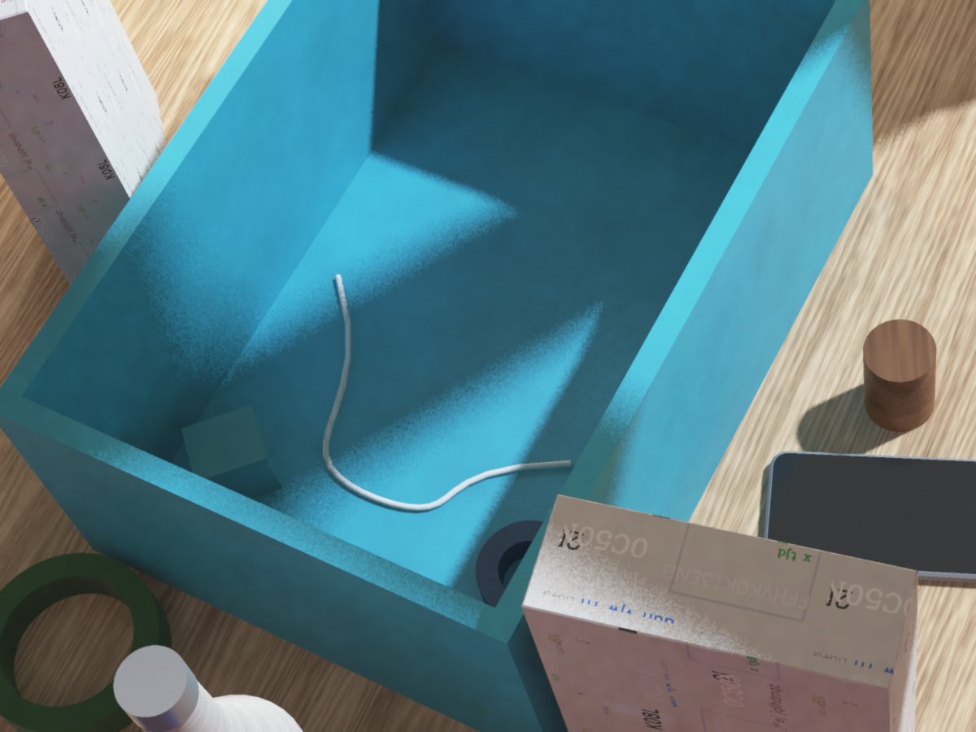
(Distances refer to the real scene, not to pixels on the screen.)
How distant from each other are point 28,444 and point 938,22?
60.3cm

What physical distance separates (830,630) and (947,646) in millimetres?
237

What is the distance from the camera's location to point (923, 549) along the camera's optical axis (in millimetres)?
1149

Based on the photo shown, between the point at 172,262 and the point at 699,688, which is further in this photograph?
the point at 172,262

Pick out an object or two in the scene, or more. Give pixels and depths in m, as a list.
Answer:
- cylinder (899, 375): 1.147 m

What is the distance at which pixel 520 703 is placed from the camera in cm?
106.0

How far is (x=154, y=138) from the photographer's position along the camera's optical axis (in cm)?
132.8

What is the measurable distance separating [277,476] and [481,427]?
11.8 cm

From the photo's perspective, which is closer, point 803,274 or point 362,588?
point 362,588

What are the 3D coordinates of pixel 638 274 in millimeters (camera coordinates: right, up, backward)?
(87, 53, -1267)

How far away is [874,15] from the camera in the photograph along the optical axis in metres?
1.334

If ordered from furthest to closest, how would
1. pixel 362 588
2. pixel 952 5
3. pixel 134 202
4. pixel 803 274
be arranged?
pixel 952 5 → pixel 803 274 → pixel 134 202 → pixel 362 588

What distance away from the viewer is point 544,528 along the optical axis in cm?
101.1

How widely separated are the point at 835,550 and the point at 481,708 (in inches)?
8.22

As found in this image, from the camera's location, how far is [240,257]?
124.3 cm

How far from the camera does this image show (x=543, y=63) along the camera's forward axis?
133.2 cm

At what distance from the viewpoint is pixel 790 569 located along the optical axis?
0.931m

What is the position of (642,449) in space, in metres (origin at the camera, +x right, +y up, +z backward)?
(0.075, -0.041, -1.064)
